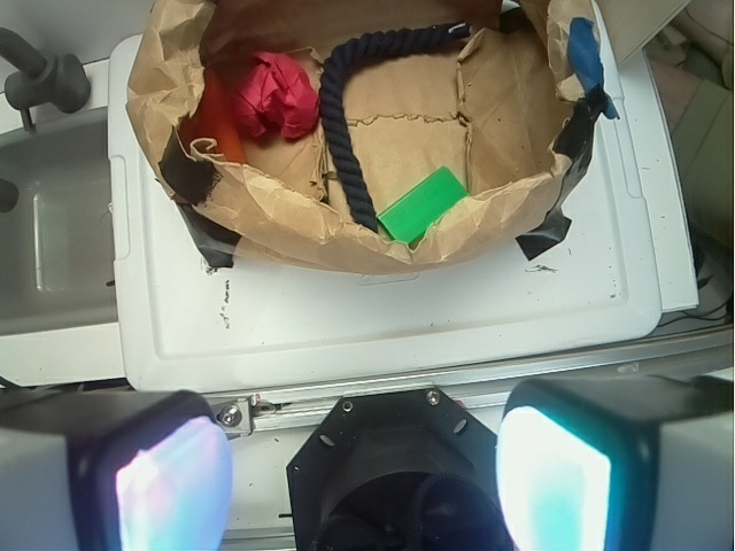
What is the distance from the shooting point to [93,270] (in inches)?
11.66

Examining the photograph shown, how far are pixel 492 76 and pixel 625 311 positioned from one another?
0.669ft

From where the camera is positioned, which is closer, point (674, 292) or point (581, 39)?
point (581, 39)

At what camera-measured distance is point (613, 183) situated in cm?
28.0

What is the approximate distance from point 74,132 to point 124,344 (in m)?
0.19

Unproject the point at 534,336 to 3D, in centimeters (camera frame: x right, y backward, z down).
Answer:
(13.5, -27.1, 4.1)

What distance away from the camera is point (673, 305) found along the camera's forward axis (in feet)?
0.89

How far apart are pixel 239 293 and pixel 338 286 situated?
73 mm

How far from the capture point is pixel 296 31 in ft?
0.94

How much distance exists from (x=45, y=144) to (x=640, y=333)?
50.7cm

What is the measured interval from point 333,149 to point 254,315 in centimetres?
13.2

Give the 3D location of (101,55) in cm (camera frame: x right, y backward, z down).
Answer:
(-21.6, -30.8, -19.7)

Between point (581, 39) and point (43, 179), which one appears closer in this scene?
point (581, 39)

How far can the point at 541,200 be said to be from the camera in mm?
167

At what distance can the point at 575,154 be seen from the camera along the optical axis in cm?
15.8

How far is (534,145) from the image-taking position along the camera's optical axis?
0.28 meters

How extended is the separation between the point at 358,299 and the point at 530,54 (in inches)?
8.85

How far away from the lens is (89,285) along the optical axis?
0.967ft

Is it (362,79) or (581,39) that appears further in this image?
(362,79)

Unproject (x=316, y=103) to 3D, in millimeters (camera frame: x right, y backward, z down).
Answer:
(-23, -264, -125)

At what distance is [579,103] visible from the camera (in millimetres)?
165
